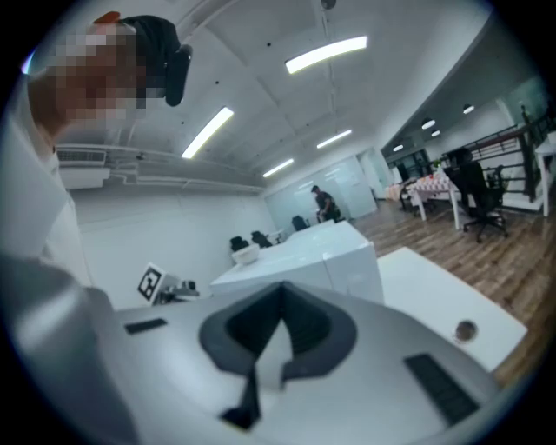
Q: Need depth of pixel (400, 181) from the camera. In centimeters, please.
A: 241.6 cm.
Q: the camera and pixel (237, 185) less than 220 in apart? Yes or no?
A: Yes.
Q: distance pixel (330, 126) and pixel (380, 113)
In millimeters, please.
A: 1834 mm.
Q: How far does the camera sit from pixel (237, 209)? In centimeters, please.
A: 451.1 cm.
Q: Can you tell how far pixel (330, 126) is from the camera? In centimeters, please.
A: 415.4 cm.
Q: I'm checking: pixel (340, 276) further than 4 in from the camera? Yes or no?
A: Yes.
